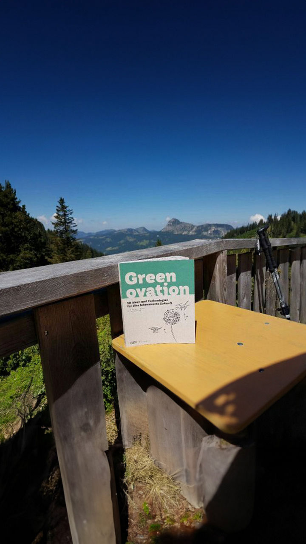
<question>How wide is the book at (157, 301), so I know how far to open the claw (m)?</question>
<answer>0.22 m.</answer>
<question>What distance separates the book at (157, 301) from the camera (m)?</question>
<answer>0.95 m.</answer>
<question>What's the distance from my viewpoint to the black pole shaft at (273, 268) (m)?</question>
<answer>1.66 m.</answer>
